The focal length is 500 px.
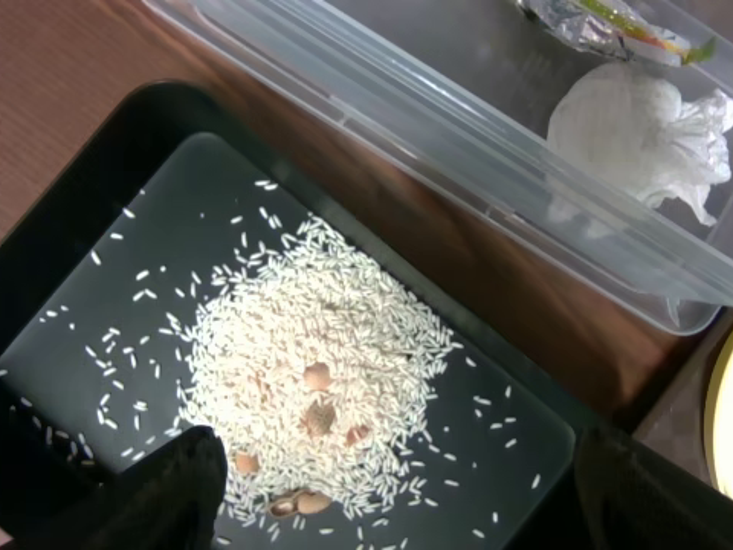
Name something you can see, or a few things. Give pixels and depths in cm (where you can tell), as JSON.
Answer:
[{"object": "clear tub", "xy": [437, 138]}, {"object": "snack wrapper", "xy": [619, 23], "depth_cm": 21.1}]

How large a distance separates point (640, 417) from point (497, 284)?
0.100 m

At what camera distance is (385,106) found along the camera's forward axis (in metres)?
0.215

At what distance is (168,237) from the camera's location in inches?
9.68

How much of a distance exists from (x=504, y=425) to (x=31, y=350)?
0.764ft

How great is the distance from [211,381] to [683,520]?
21.6 cm

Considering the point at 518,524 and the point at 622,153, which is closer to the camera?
the point at 622,153

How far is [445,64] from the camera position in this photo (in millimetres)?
245

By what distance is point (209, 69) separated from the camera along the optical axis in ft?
0.821

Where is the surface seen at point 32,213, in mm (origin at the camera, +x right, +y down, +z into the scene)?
(-134, -25, 206)

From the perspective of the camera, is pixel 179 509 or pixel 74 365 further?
pixel 74 365

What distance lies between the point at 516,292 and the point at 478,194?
0.053 m

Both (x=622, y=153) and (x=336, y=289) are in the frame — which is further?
(x=336, y=289)

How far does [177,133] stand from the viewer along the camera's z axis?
24.2 centimetres

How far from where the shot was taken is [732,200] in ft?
0.786

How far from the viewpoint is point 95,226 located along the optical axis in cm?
24.3

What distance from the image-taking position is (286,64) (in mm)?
242

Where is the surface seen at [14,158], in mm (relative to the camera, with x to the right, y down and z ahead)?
(-172, -57, 251)
